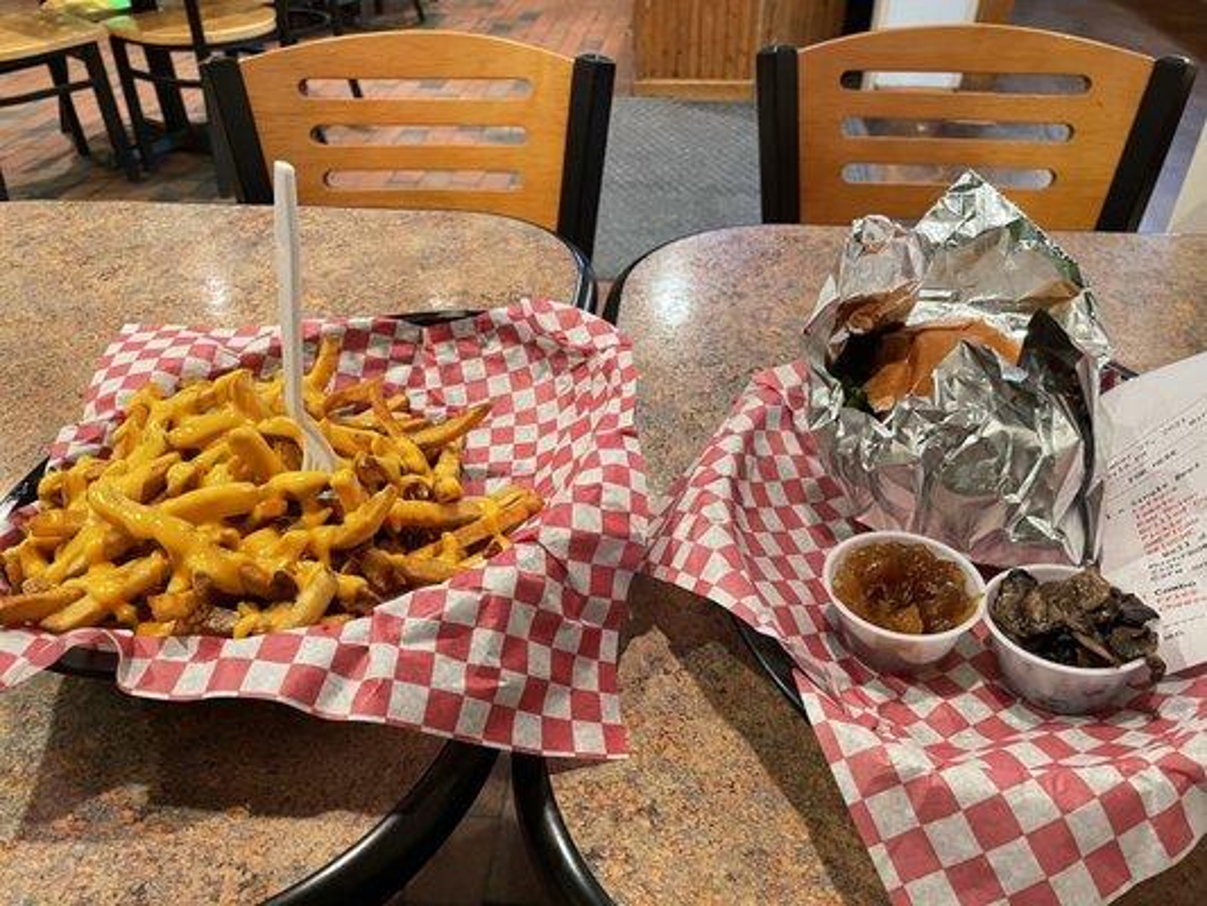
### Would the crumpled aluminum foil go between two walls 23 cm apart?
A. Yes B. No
A

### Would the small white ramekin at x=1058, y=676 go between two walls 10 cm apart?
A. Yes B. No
A

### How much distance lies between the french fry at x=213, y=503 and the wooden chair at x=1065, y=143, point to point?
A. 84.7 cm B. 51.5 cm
A

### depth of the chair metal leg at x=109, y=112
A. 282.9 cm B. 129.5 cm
A

